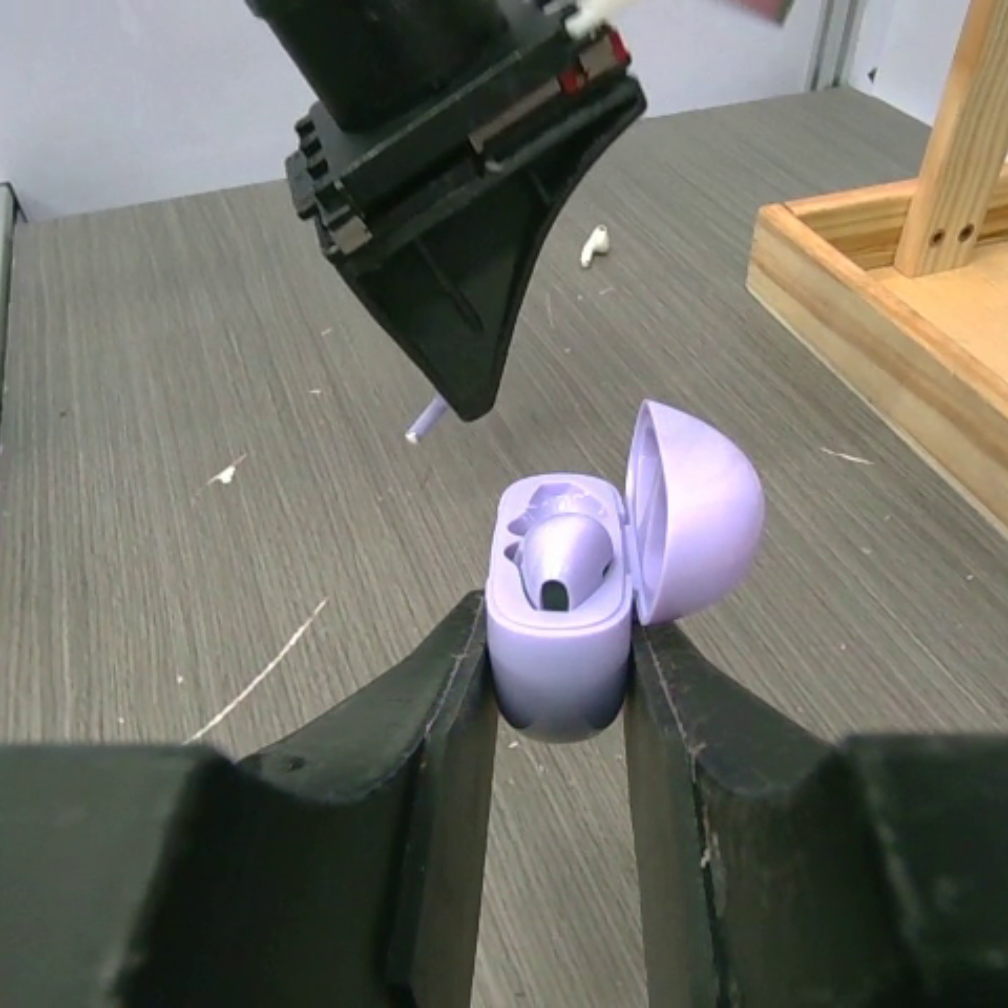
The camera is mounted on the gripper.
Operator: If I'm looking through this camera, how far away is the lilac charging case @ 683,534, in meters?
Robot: I'd say 0.104 meters.
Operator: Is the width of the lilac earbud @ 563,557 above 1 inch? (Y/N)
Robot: N.
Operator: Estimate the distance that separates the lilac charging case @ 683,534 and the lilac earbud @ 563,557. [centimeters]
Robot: 1.7 centimeters
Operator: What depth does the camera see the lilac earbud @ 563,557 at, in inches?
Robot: I'd estimate 4.4 inches.
